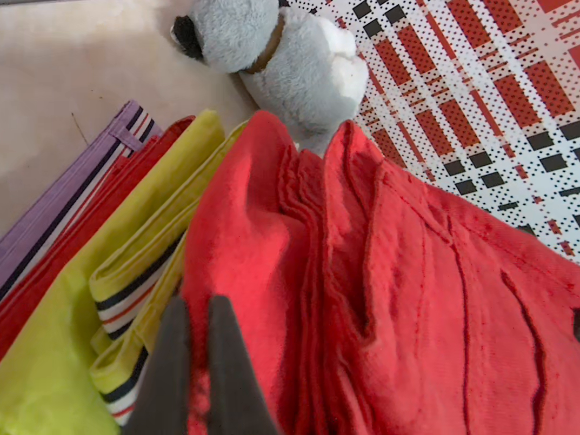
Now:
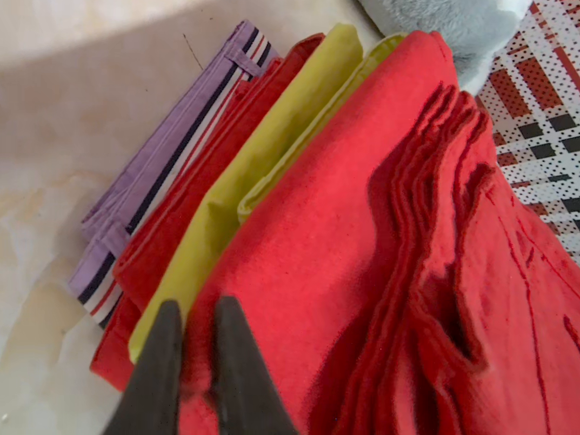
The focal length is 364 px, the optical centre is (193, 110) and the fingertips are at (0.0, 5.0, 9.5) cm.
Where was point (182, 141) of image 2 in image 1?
[59, 215]
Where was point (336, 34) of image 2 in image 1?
[201, 119]
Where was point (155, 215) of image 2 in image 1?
[19, 288]
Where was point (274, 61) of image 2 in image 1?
[151, 139]
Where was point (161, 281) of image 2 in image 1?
[8, 351]
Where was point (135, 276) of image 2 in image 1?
out of view
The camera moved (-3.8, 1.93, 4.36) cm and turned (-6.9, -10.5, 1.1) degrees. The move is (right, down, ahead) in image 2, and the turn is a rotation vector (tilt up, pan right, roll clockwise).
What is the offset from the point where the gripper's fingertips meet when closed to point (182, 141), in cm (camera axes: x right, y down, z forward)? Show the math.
Match in image 1: (59, 215)
Lens distortion: small
Without the rotation = (59, 215) rotated by (6.9, 10.5, -1.1) degrees = (135, 167)
Parallax in x = 135 - 182 = -47 px
Pixels from centre = 135 - 193 = -58 px
Depth = (focal length * move right - pixels from centre * move ahead) / parallax = (364 * (-3.8) - (-58) * 4.36) / (-47) = (-1383.2 - (-252.88)) / (-47) = -1130.32 / (-47) = 24.0 cm
Right of the camera = (x - centre x) * depth / focal length = (182 - 193) * 24.0 / 364 = -0.7 cm
Down from the camera = (y - centre y) * depth / focal length = (141 - 110) * 24.0 / 364 = 2.0 cm
From the fingertips = (right, down, depth) - fingertips = (-0.7, 2.0, 24.0) - (0.0, 5.0, 9.5) = (-0.7, -3.0, 14.5) cm
Between the fingers? no
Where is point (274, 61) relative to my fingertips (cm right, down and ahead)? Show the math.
Match in image 1: (151, 139)
Lens distortion: small
Without the rotation = (151, 139) rotated by (6.9, 10.5, -1.1) degrees = (218, 95)
Parallax in x = 218 - 274 = -56 px
Pixels from centre = 218 - 193 = 25 px
Depth = (focal length * move right - pixels from centre * move ahead) / parallax = (364 * (-3.8) - 25 * 4.36) / (-56) = (-1383.2 - 109) / (-56) = -1492.2 / (-56) = 26.6 cm
Right of the camera: about 5.9 cm
Down from the camera: about -3.3 cm
From the fingertips = (right, down, depth) - fingertips = (5.9, -3.3, 26.6) - (0.0, 5.0, 9.5) = (5.9, -8.3, 17.1) cm
Between the fingers? no
